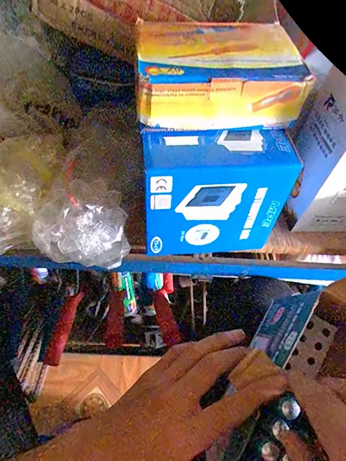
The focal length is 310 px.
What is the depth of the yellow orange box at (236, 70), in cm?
35.3
